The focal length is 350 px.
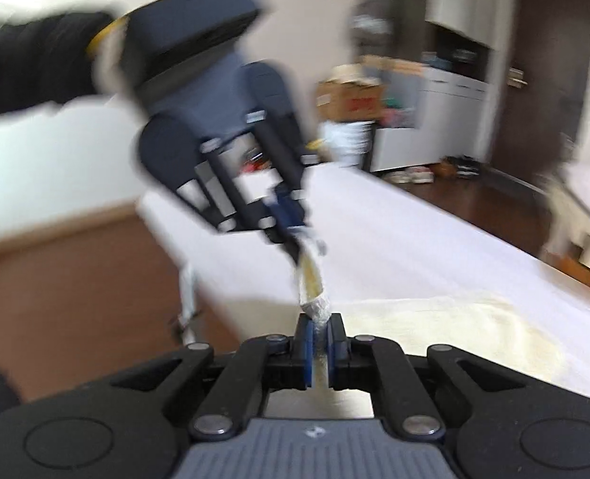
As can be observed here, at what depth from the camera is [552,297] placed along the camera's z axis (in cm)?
31.8

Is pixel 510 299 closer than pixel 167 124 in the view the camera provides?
No

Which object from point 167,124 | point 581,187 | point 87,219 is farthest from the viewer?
point 87,219

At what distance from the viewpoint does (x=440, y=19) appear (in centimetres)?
202.1

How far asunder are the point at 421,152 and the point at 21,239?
274.0 cm

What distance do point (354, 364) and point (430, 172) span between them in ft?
9.112

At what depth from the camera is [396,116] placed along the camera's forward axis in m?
2.213

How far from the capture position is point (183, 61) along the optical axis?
15.7cm

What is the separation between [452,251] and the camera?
1.296ft

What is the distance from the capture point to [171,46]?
0.122 meters

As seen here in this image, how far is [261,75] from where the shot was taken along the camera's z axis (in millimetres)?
197

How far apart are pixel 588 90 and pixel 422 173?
6.039 feet

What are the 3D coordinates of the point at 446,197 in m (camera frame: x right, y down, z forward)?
(1.093, -0.305, 2.380)

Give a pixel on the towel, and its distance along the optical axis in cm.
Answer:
(458,332), 24.3 cm

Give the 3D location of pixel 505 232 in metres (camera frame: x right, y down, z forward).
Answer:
(1.329, -0.047, 1.960)

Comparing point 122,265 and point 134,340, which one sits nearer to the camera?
point 134,340

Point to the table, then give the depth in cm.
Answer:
[434, 241], 41.4 cm

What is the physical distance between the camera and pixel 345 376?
3.66 inches

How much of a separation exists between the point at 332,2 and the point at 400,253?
215.6 centimetres
